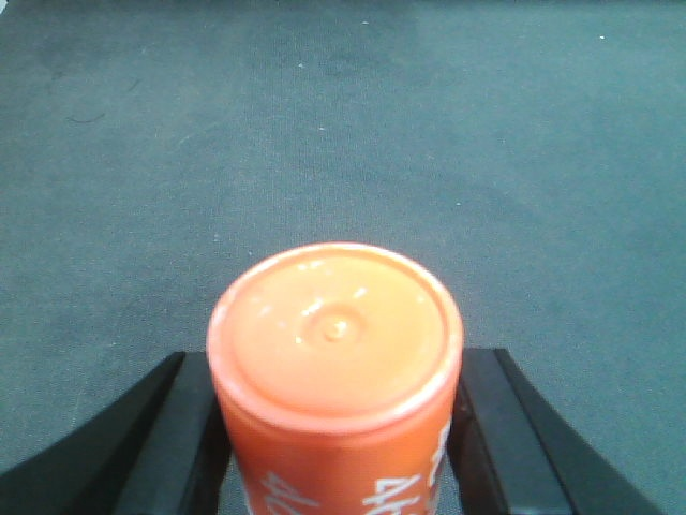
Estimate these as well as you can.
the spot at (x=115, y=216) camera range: 503 mm
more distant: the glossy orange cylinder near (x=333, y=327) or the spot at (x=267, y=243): the spot at (x=267, y=243)
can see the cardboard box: no
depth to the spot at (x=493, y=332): 431 mm
